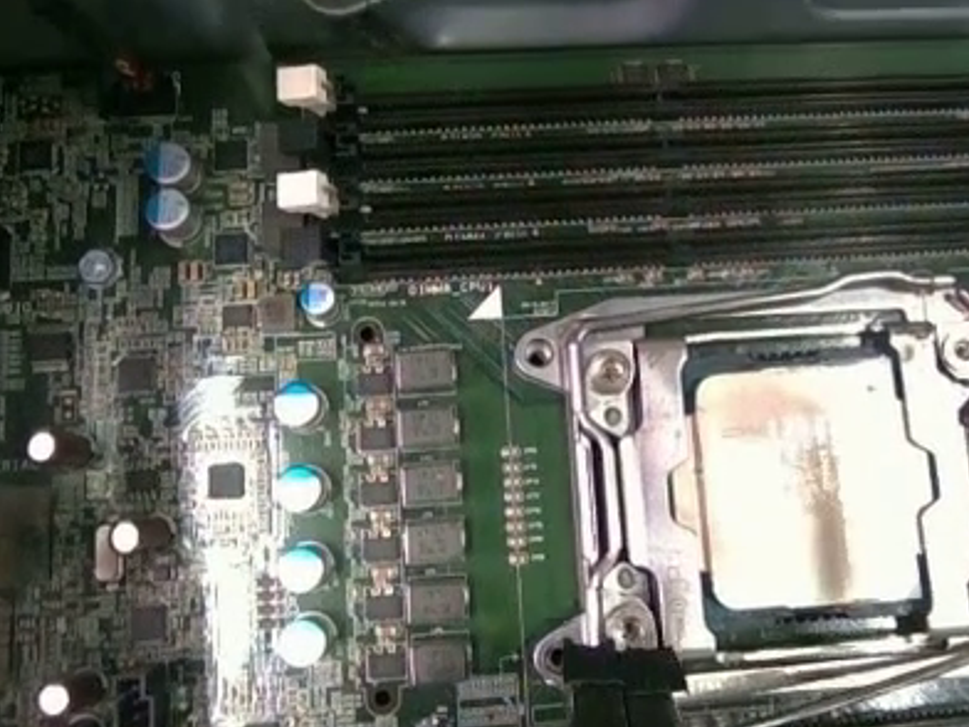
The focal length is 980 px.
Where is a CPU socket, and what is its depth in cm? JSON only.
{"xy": [797, 483], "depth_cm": 18.2}
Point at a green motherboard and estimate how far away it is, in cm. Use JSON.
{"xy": [231, 342], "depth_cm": 18.7}
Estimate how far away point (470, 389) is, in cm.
18.9
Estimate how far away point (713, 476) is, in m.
0.18
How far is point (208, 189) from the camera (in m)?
0.19
